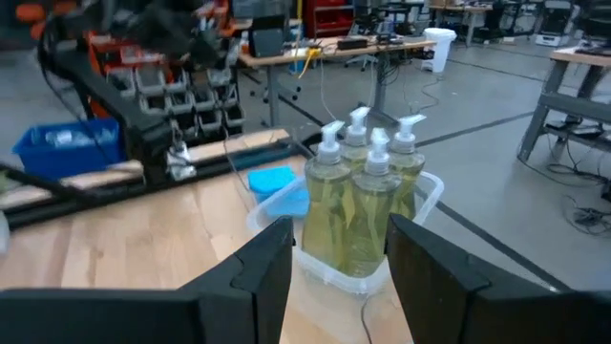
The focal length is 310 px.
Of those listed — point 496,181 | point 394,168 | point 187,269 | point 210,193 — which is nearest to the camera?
point 394,168

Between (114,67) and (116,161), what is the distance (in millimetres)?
636

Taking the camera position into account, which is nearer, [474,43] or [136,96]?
[136,96]

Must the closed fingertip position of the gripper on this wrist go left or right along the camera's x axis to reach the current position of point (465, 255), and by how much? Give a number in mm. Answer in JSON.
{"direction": "right", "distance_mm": 27}

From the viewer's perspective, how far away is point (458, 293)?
0.205 feet

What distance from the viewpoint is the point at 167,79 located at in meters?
2.13

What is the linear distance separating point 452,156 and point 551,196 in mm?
740

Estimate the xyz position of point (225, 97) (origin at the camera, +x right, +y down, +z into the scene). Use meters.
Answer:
(-0.611, -0.568, 2.305)

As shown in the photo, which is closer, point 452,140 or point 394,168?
point 394,168

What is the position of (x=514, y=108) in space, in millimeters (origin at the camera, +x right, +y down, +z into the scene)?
(2366, -747, 3492)

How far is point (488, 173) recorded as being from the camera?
236.3 centimetres

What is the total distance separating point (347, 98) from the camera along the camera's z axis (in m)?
3.70

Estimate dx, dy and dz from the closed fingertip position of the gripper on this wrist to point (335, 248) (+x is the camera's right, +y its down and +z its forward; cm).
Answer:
(2.9, 8.8, 32.8)

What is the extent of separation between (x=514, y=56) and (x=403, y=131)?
6.28 meters

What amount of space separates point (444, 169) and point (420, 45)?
1.26 meters

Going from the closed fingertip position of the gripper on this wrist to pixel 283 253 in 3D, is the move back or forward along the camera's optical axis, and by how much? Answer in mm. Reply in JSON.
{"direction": "back", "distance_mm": 28}

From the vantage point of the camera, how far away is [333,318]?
1.424 feet

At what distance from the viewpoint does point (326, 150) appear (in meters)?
0.39

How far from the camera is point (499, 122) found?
3.18 meters

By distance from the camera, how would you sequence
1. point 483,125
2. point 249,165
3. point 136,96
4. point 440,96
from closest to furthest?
point 249,165 < point 136,96 < point 483,125 < point 440,96

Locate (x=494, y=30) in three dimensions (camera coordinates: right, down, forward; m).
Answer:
(3.667, -2.821, 5.987)

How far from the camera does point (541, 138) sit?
2.74 m

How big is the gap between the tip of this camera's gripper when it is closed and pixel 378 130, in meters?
0.28

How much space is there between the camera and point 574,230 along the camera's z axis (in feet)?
5.91

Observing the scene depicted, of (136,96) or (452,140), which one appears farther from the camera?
(452,140)

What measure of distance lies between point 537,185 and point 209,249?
97.27 inches

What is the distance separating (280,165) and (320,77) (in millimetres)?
4116
